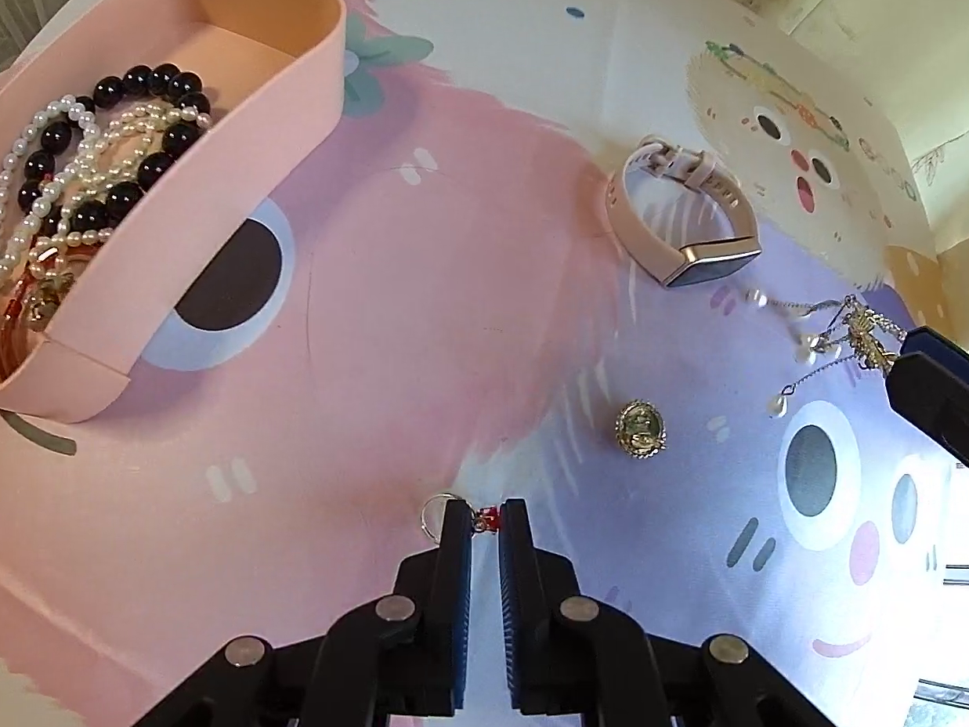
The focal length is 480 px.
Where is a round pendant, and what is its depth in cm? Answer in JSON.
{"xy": [641, 426], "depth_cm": 15.6}
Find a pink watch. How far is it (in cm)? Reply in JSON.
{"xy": [706, 260], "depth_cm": 15.0}
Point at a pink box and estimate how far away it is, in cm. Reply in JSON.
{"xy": [262, 34], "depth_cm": 15.0}
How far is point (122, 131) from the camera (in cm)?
13.8
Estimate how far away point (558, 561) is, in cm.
9.5
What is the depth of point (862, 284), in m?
0.205
